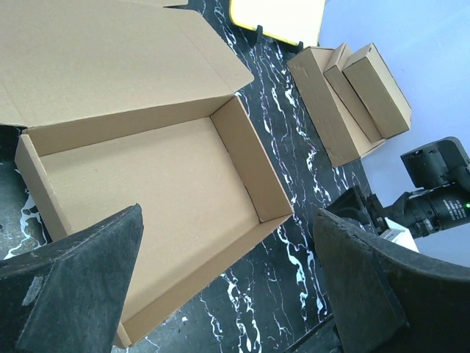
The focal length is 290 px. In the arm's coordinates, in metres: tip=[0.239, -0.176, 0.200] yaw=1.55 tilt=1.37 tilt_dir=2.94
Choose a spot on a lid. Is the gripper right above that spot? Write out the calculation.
Lid: at (82, 59)
Where the gripper would land: (104, 258)
Error right in the picture ≈ -0.070 m
Error up in the picture ≈ 0.180 m
Picture right, in the arm's axes = (cos(yaw), sin(yaw)) = (cos(1.55), sin(1.55)) = (0.021, 1.000)
Picture up, in the arm's axes = (-sin(yaw), cos(yaw)) = (-1.000, 0.021)
Move = error right × picture right + error up × picture up = -0.070 × (0.021, 1.000) + 0.180 × (-1.000, 0.021) = (-0.181, -0.066) m
Target = tip + move = (0.239, -0.176) + (-0.181, -0.066) = (0.058, -0.242) m
Length of the move = √((-0.181)² + (-0.066)²) = 0.193 m
Lined up (within 0.02 m)? 0.193 ≥ 0.02, so no
